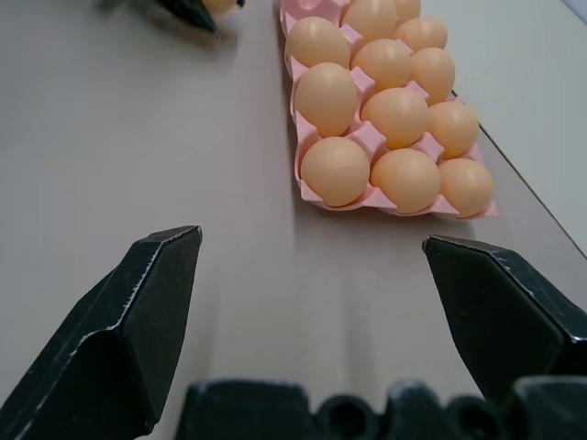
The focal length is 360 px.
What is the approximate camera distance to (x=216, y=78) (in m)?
0.250

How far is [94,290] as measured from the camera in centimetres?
6.3

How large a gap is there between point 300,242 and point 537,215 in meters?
0.201

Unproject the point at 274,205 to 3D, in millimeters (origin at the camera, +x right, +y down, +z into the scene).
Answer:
(-9, -8, 213)

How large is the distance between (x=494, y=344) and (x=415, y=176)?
0.144m

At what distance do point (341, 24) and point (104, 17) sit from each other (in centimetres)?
17.1

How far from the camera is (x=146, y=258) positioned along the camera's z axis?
0.226ft

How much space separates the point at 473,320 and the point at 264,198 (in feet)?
0.489

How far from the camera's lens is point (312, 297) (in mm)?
190

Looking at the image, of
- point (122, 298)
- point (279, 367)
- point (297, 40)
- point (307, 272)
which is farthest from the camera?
point (297, 40)

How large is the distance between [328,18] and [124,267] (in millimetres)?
280

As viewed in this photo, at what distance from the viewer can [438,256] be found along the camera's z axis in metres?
0.096

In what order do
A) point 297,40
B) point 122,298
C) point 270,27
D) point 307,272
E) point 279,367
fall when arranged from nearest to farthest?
point 122,298 → point 279,367 → point 307,272 → point 297,40 → point 270,27

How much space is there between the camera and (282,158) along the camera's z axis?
0.769 ft

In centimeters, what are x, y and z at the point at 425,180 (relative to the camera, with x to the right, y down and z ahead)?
(7.6, -2.2, 20.5)

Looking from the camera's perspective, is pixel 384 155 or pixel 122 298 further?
pixel 384 155

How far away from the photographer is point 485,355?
0.077 m

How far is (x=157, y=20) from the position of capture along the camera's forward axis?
258 mm

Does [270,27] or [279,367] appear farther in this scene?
[270,27]

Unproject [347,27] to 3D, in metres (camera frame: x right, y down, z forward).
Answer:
(0.041, -0.139, 0.262)

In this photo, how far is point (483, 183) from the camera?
0.719 ft

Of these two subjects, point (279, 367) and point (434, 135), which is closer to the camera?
point (279, 367)

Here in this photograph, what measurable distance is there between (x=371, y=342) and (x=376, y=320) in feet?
0.042
